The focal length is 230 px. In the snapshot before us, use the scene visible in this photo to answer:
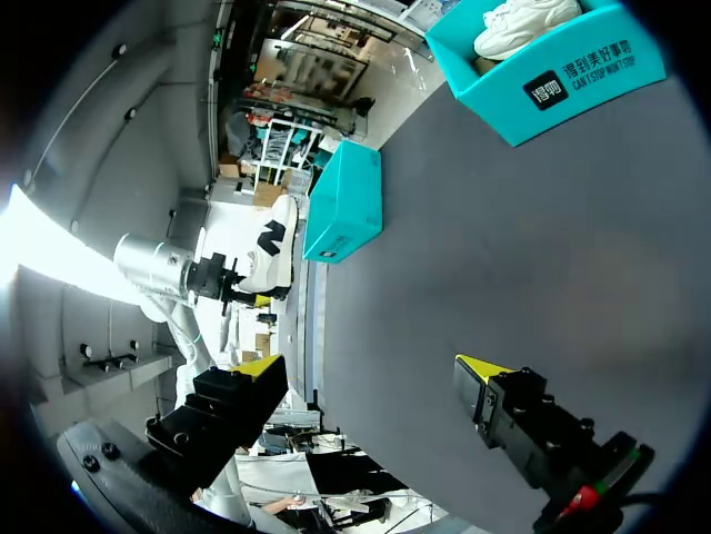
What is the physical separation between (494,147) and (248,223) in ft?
17.112

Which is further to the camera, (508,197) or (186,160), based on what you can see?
(186,160)

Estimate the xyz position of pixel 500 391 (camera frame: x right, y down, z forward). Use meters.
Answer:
(0.042, 0.038, 0.061)

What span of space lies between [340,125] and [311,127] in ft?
1.431

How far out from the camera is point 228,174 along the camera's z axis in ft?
13.154

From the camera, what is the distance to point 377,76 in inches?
119.71

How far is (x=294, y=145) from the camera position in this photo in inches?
131.77

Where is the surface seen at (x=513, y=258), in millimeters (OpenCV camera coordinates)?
(205, -22, 290)

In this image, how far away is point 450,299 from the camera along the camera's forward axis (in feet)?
1.294

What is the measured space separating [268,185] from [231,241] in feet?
7.826

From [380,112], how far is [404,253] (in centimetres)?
309.3

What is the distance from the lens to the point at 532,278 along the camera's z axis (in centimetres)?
26.0

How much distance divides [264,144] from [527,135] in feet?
12.747

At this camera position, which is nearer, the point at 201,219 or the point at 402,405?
the point at 402,405

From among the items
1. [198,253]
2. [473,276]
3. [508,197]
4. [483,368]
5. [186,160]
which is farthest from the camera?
[198,253]

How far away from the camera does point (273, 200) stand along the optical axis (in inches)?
105.74

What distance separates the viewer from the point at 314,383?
126.5cm

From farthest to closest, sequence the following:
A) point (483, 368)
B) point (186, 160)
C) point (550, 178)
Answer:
point (186, 160) → point (550, 178) → point (483, 368)

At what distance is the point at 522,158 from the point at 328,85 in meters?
5.791

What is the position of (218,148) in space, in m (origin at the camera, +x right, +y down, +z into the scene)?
(-3.256, -2.680, 3.663)

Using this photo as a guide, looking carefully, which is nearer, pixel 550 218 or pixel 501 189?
pixel 550 218

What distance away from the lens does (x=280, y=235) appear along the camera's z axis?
19.91 inches

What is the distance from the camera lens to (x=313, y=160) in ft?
12.332
